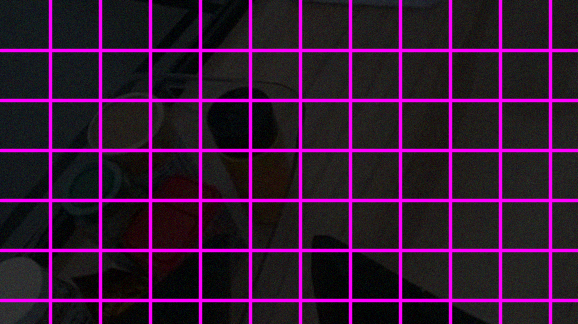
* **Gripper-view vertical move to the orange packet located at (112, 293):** Down
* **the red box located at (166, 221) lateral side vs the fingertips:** Left
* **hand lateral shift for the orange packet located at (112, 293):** Left: 3.6 in
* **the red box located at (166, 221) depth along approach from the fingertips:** 6.8 in
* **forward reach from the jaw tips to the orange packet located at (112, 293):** 6.5 in
